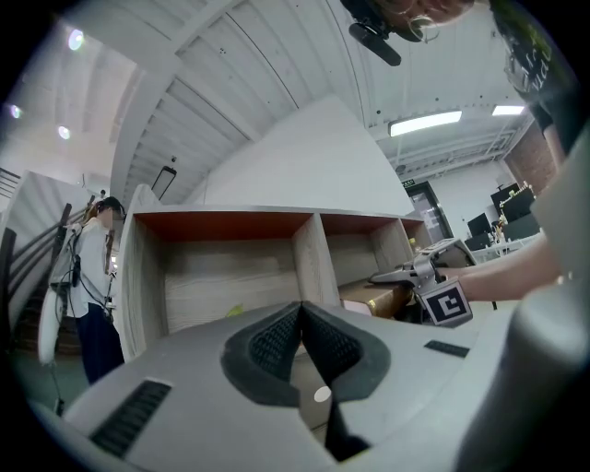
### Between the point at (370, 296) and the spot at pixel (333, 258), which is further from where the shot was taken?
The spot at pixel (333, 258)

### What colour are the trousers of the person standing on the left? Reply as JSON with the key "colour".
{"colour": "dark blue"}

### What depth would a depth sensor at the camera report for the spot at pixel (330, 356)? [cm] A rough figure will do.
7 cm

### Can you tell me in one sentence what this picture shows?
A fisheye view from a gripper with dark, textured fingers, facing a wooden shelf unit in a white-ceilinged room, with people on either side and another gripper device reaching toward the shelf.

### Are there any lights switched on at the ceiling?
Yes, several are on.

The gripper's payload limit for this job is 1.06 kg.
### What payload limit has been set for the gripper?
The payload limit is set at 1.06 kg.

